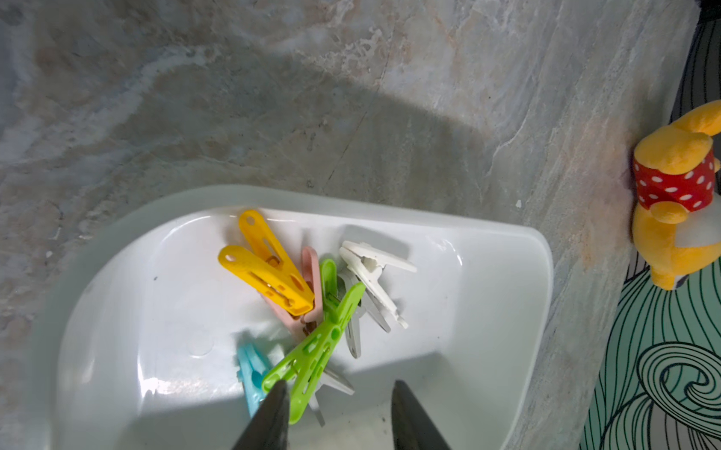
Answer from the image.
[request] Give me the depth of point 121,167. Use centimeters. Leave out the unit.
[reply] 11.6
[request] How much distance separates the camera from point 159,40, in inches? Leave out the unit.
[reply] 4.6
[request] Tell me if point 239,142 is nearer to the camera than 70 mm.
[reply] No
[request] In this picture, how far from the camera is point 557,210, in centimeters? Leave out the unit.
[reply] 31.7
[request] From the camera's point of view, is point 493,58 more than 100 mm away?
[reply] Yes
